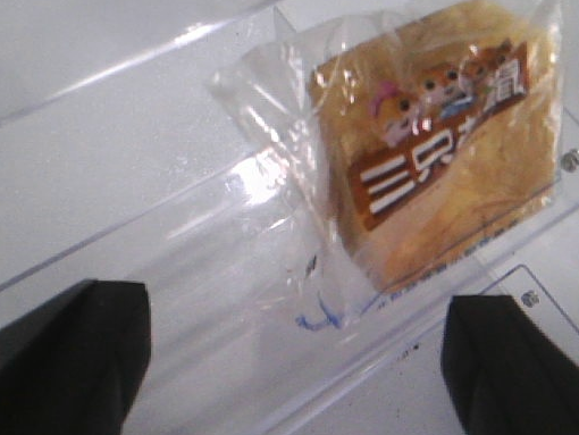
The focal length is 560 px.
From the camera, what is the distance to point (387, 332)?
11.91 inches

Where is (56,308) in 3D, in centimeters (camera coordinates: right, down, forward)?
(-4.0, 1.5, 9.7)

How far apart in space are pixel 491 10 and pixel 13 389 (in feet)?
0.473

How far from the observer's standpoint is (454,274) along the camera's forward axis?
0.316 metres

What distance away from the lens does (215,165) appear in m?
0.337

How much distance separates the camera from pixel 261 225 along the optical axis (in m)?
0.323

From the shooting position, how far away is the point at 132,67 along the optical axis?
363 mm

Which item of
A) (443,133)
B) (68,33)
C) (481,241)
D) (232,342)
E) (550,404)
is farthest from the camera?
(68,33)

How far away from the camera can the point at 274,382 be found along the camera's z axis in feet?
0.949

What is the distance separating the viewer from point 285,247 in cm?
31.8

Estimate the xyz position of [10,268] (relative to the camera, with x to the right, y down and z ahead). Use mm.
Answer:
(-149, 27, 306)

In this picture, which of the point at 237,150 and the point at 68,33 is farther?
the point at 68,33

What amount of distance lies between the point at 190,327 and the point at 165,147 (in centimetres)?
11.2

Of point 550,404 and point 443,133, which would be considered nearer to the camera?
point 550,404

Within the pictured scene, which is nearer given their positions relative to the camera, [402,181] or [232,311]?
[402,181]

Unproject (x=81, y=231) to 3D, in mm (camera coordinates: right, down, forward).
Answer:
(-116, 7, 317)

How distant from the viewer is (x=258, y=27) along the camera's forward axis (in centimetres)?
38.0

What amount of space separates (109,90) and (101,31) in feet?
0.162

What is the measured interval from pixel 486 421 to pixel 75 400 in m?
0.060

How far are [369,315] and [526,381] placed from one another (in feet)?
0.736

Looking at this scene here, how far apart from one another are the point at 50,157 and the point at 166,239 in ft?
0.288

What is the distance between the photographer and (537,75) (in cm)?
15.6

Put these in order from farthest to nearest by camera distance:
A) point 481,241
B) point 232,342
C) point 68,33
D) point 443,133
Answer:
point 68,33 → point 232,342 → point 481,241 → point 443,133
